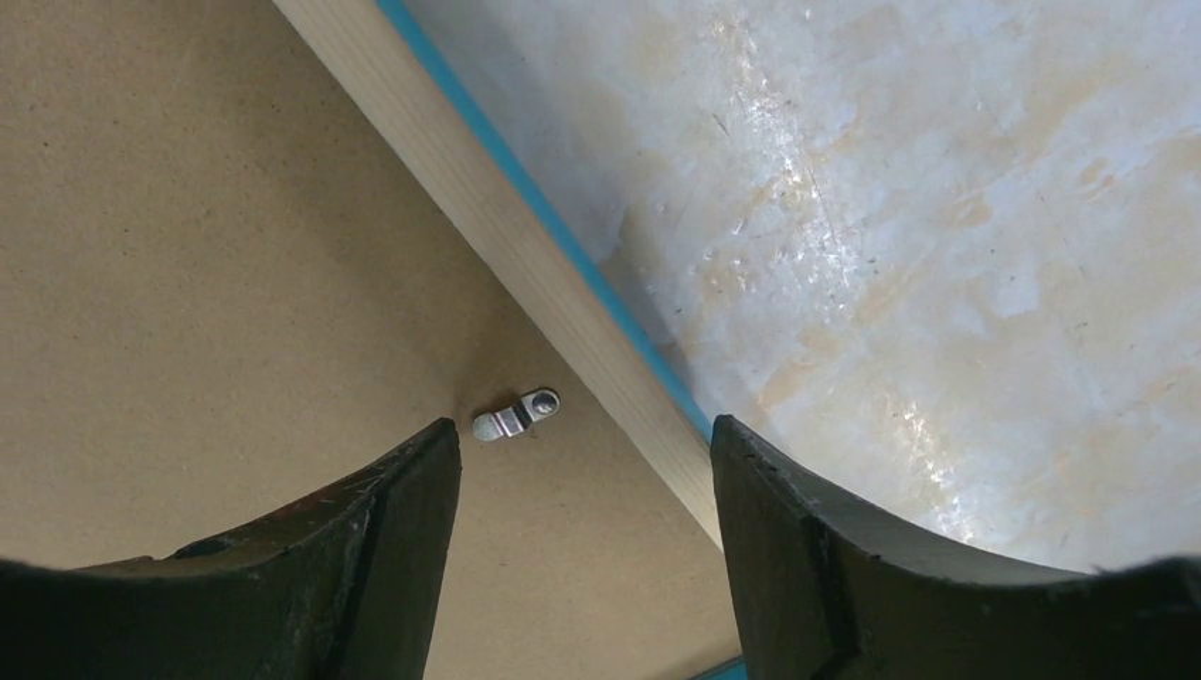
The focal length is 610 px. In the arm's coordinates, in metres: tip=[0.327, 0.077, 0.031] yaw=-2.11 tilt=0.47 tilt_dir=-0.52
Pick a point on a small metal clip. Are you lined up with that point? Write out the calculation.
Small metal clip: pixel (502, 424)
Spot straight below the gripper: (585, 408)
Offset right in the image ≈ -0.022 m
Offset up in the image ≈ -0.003 m
Image right, in the arm's axes = (cos(yaw), sin(yaw)) = (cos(-2.11), sin(-2.11)) = (-0.513, -0.858)
Image up, in the arm's axes = (-sin(yaw), cos(yaw)) = (0.858, -0.513)
Move = offset right · image right + offset up · image up = -0.022 · (-0.513, -0.858) + (-0.003) · (0.858, -0.513) = (0.009, 0.020) m
Target = tip + move = (0.327, 0.077) + (0.009, 0.020) = (0.336, 0.097) m
Length of the move = √(0.009² + 0.020²) = 0.022 m
Lined up (within 0.02 m)? 0.022 ≥ 0.02, so no
